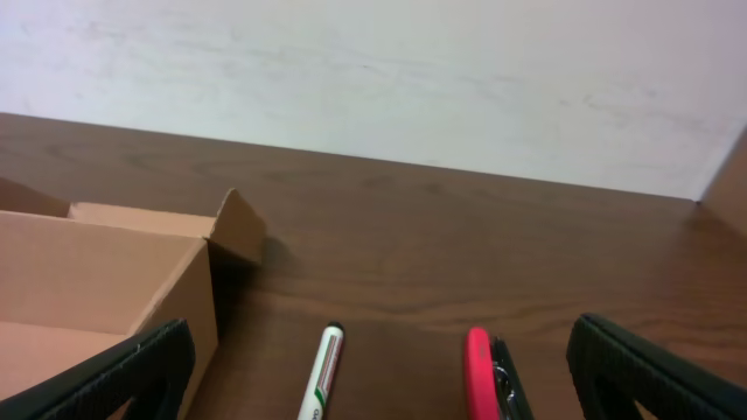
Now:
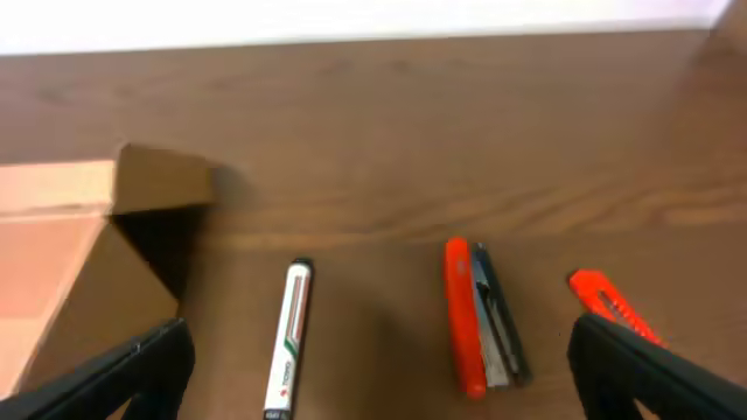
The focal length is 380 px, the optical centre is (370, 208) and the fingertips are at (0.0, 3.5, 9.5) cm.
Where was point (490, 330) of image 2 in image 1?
[507, 416]
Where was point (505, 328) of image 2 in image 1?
[520, 418]
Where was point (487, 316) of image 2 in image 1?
[504, 402]
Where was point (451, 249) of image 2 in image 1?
[472, 336]
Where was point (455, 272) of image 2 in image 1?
[476, 356]
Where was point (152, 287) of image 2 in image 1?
[210, 316]
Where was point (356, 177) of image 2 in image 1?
[387, 267]
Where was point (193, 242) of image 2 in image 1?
[241, 294]
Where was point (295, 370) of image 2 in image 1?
[321, 418]
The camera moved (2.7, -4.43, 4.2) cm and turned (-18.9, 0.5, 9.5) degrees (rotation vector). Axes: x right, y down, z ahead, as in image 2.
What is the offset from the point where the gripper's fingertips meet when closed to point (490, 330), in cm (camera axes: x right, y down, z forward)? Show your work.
In image 1: (507, 416)
Lens distortion: small
With the camera's turn undone = (507, 416) rotated by (18.9, -0.5, -9.5) degrees = (509, 252)
Shift in y = 252 - 330 = -78 px
Pixels from centre = 252 - 208 = 44 px
Depth = (focal length * move down - pixels from centre * move ahead) / shift = (380 * (-4.43) - 44 * 4.2) / (-78) = (-1683.4 - 184.8) / (-78) = -1868.2 / (-78) = 24.0 cm
Right of the camera = (x - centre x) * depth / focal length = (490 - 370) * 24.0 / 380 = 7.6 cm
Down from the camera = (y - centre y) * depth / focal length = (330 - 208) * 24.0 / 380 = 7.7 cm
Offset = (right, down, depth) - fingertips = (7.6, 7.7, 24.0) - (0.0, 3.5, 9.5) = (7.6, 4.2, 14.5) cm
Between the fingers? no
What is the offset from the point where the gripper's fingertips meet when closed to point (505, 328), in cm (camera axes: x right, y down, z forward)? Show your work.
In image 1: (520, 418)
Lens distortion: small
With the camera's turn undone = (520, 418) rotated by (18.9, -0.5, -9.5) degrees = (520, 252)
Shift in y = 252 - 328 = -76 px
Pixels from centre = 252 - 208 = 44 px
Depth = (focal length * move down - pixels from centre * move ahead) / shift = (380 * (-4.43) - 44 * 4.2) / (-76) = (-1683.4 - 184.8) / (-76) = -1868.2 / (-76) = 24.6 cm
Right of the camera = (x - centre x) * depth / focal length = (505 - 370) * 24.6 / 380 = 8.7 cm
Down from the camera = (y - centre y) * depth / focal length = (328 - 208) * 24.6 / 380 = 7.8 cm
Offset = (right, down, depth) - fingertips = (8.7, 7.8, 24.6) - (0.0, 3.5, 9.5) = (8.7, 4.3, 15.1) cm
Between the fingers? no
